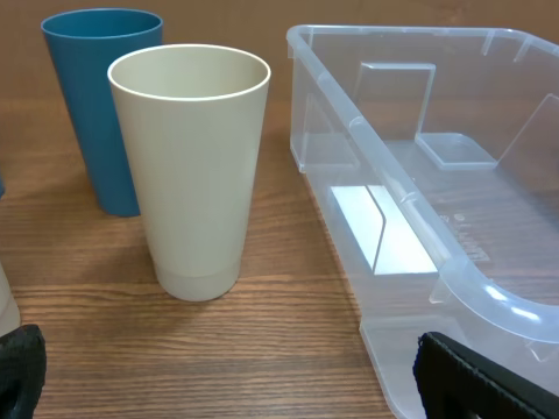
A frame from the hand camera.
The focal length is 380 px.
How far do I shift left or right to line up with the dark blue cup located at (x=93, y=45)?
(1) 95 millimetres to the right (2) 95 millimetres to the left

(2) 95 millimetres to the left

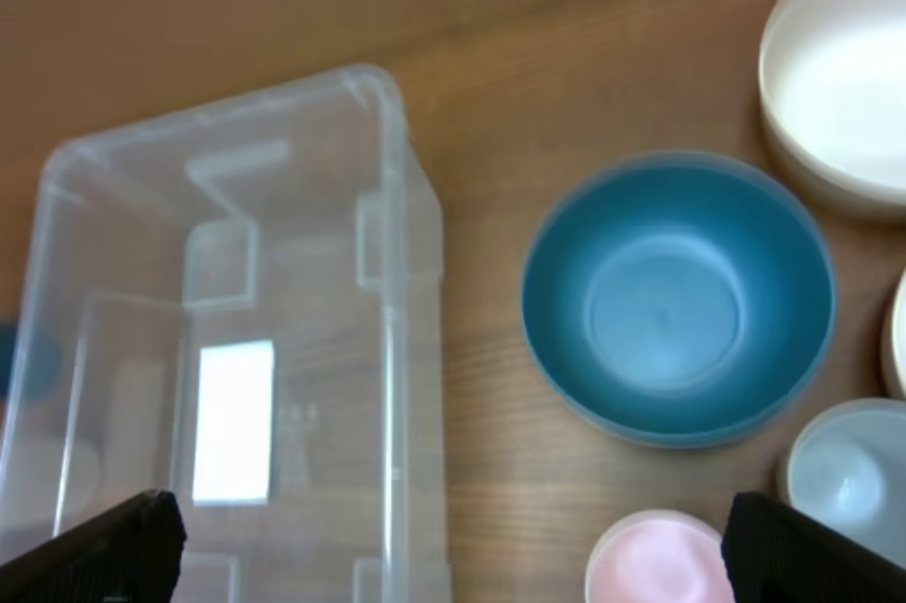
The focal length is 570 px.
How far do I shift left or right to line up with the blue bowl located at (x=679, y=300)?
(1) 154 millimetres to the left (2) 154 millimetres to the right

(2) 154 millimetres to the right

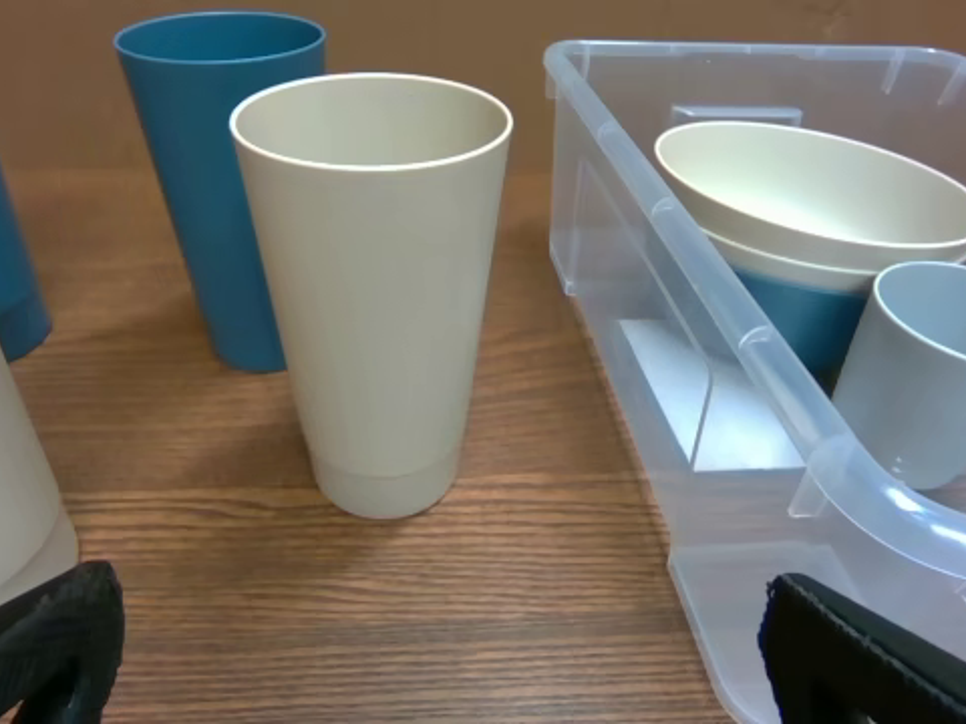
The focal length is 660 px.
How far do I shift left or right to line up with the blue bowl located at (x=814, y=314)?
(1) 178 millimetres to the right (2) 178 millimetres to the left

(1) 178 millimetres to the right

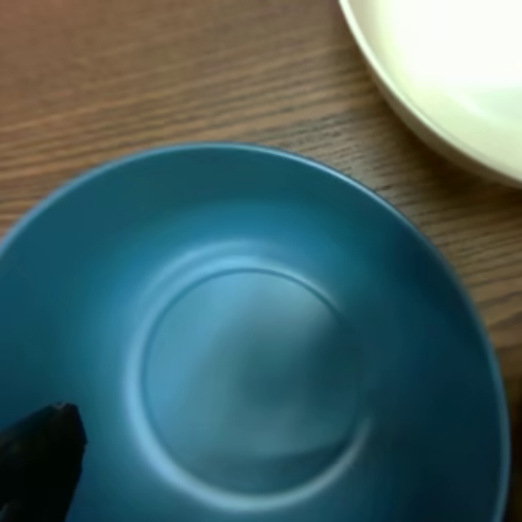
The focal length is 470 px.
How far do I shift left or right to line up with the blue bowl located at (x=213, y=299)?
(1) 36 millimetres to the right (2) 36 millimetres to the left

(2) 36 millimetres to the left

